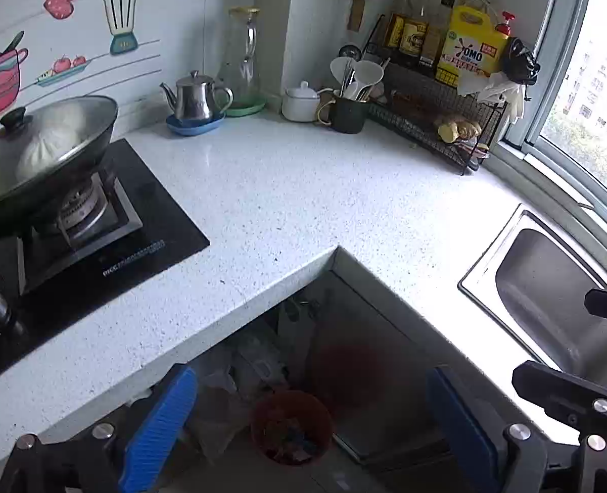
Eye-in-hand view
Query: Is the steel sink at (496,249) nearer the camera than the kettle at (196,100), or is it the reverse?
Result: steel sink
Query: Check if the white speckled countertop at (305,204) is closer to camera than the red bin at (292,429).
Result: Yes
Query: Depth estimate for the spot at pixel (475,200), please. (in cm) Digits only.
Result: 56.1
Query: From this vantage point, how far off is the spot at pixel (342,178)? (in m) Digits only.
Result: 0.532
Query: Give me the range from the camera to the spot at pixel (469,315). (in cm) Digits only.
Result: 35.2
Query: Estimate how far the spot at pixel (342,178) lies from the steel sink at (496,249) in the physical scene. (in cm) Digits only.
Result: 29.6
